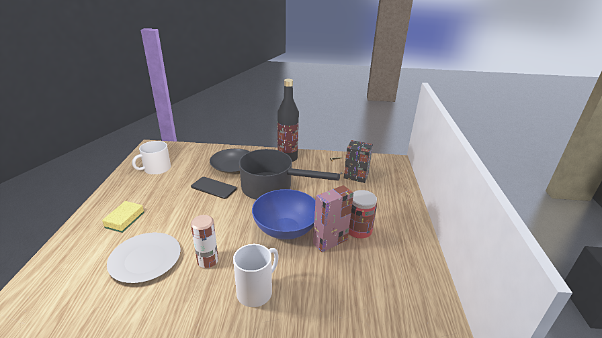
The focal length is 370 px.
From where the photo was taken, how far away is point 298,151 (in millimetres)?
1438

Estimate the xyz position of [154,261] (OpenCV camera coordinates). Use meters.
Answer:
(-0.369, 0.233, 0.924)

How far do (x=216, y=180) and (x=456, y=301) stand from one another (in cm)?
79.7

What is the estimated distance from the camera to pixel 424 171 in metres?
1.20

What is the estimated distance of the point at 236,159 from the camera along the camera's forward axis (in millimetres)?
1360

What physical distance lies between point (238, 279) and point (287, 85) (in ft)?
2.26

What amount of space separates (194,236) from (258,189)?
1.030ft

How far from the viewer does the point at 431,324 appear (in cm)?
79.9

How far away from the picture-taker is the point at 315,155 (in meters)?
1.42

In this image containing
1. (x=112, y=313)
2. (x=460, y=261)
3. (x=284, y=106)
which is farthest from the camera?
(x=284, y=106)

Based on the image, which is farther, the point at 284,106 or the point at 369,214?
the point at 284,106

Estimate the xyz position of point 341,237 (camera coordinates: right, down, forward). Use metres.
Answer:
(0.110, 0.187, 0.993)

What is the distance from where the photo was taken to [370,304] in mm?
837

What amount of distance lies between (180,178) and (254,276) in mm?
609

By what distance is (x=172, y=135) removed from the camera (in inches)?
104.32

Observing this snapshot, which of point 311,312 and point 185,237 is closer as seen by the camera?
point 311,312

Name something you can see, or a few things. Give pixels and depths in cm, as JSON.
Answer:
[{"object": "box", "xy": [357, 161], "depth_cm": 122.7}, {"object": "jar", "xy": [363, 214], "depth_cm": 97.0}, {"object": "bowl", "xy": [284, 213], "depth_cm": 109.4}, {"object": "bottle", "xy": [288, 123], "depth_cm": 127.9}]

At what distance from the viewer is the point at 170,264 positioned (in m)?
0.91
